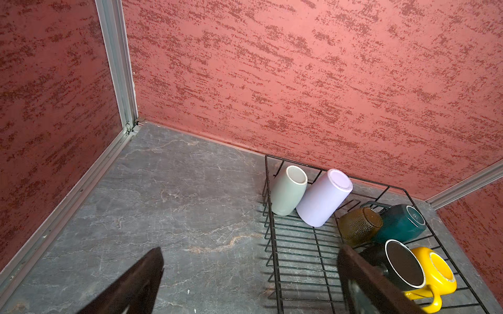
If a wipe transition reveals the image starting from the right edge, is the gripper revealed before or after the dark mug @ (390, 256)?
after
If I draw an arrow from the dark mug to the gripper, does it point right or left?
left
